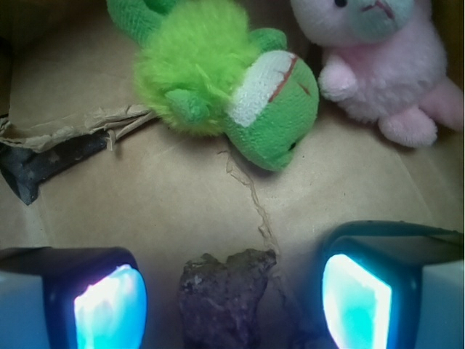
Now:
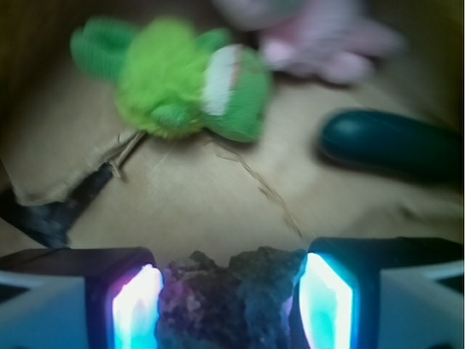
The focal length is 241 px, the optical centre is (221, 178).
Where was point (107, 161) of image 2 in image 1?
[106, 129]
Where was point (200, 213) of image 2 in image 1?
[182, 226]
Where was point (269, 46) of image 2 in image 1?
[334, 68]
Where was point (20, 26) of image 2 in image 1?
out of view
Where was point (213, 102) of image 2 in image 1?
[243, 107]
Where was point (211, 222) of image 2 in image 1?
[190, 241]
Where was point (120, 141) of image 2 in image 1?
[128, 112]
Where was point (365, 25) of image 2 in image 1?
[452, 91]
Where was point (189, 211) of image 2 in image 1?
[172, 219]
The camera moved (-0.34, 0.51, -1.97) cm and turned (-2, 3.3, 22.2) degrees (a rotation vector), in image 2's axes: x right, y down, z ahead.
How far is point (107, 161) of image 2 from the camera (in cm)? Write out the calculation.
In image 1: (106, 129)
Lens distortion: small
With the camera's turn undone = (106, 129) rotated by (2, -3.3, -22.2) degrees = (76, 170)
Shift in x = 76 - 107 = -31 px
Pixels from centre = 76 - 221 = -145 px
Depth = (focal length · move right - pixels from centre · move ahead) / shift = (241 · (-0.34) - (-145) · (-1.97)) / (-31) = (-81.94 - 285.65) / (-31) = -367.59 / (-31) = 11.9 cm
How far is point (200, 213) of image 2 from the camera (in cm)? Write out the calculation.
In image 1: (182, 226)
Lens distortion: small
With the camera's turn undone = (182, 226) rotated by (2, -3.3, -22.2) degrees = (188, 232)
Shift in y = 232 - 213 = 19 px
Pixels from centre = 232 - 178 = 54 px
Depth = (focal length · move down - pixels from centre · move ahead) / shift = (241 · 0.51 - 54 · (-1.97)) / 19 = (122.91 - (-106.38)) / 19 = 229.29 / 19 = 12.1 cm
